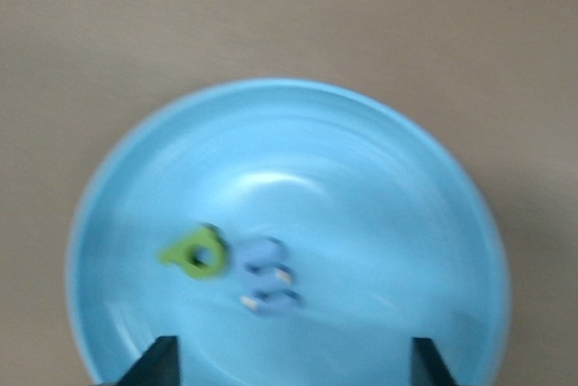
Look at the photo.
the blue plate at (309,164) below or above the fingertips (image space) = above
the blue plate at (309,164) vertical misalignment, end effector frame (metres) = up: 0.079
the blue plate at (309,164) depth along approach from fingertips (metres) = 0.034
